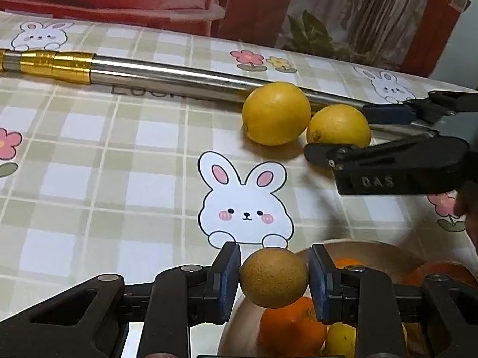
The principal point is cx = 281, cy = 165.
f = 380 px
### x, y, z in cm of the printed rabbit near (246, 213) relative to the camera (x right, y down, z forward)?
(-1.9, 3.8, 28.1)

